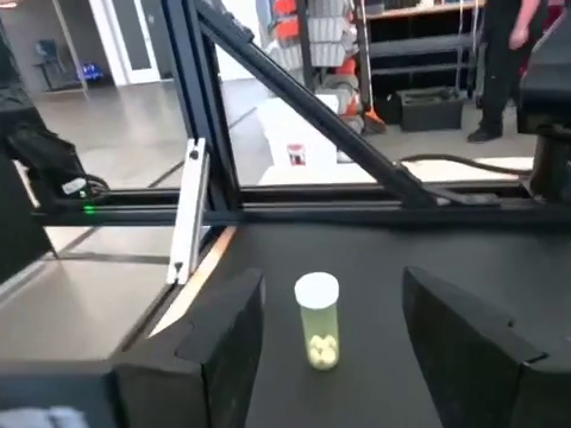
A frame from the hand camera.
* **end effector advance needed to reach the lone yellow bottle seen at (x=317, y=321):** 4 in
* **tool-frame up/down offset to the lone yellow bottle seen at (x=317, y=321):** down 4 in
